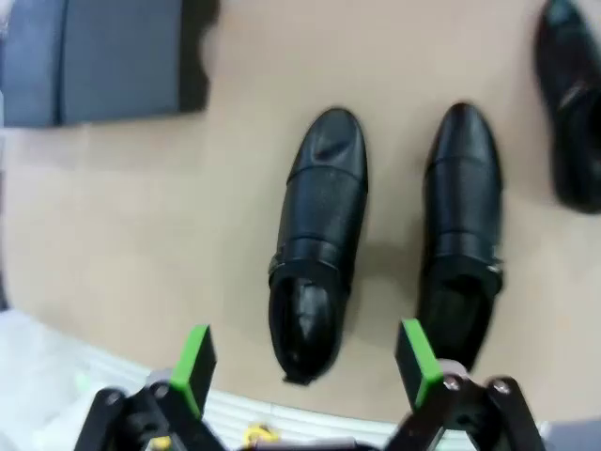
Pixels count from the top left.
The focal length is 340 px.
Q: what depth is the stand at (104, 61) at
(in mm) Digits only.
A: 339
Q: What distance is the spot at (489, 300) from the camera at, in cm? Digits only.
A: 26
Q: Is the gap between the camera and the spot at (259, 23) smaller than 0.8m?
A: yes
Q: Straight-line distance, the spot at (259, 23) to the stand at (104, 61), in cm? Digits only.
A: 20
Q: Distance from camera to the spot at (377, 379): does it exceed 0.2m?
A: yes
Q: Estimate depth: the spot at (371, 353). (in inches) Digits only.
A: 15
